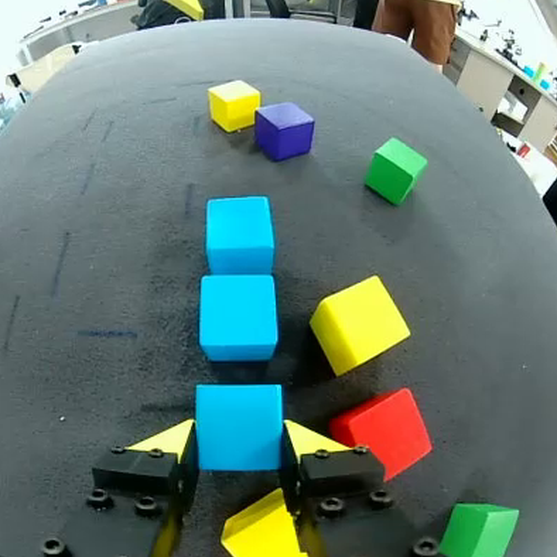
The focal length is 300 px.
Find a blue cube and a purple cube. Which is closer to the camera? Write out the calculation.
Blue cube: at (239, 417), depth ≈ 10.0 cm
Purple cube: at (283, 125), depth ≈ 16.2 cm
Comparison: 10.0 < 16.2
Closer to the camera: blue cube
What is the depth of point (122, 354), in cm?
14.3
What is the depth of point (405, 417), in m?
0.099
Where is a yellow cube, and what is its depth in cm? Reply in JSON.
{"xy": [358, 323], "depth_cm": 11.3}
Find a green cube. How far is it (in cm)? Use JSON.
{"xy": [396, 170], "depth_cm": 15.2}
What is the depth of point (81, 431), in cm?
12.8
